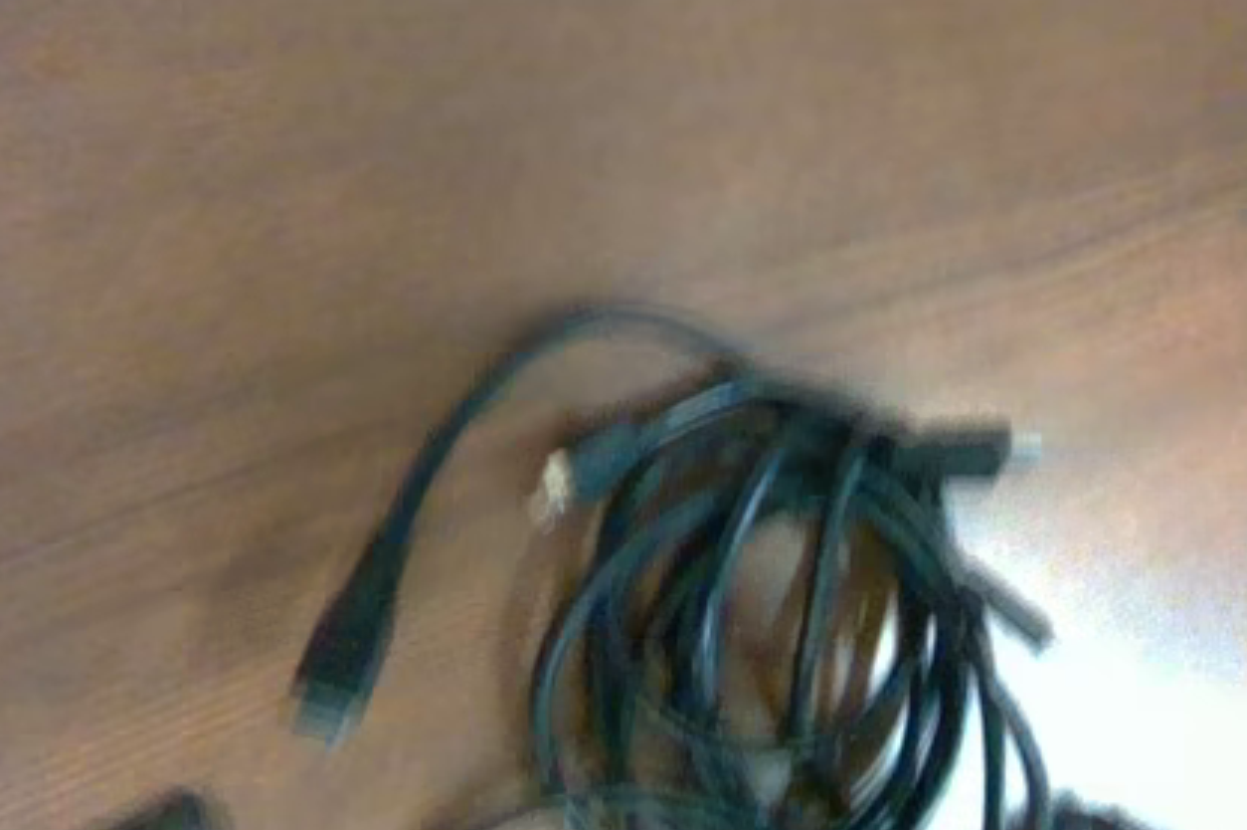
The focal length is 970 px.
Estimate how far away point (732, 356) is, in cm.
26.8
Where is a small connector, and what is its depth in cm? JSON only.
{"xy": [338, 670], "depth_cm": 20.3}
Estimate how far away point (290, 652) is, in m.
0.22
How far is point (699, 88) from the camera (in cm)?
26.7
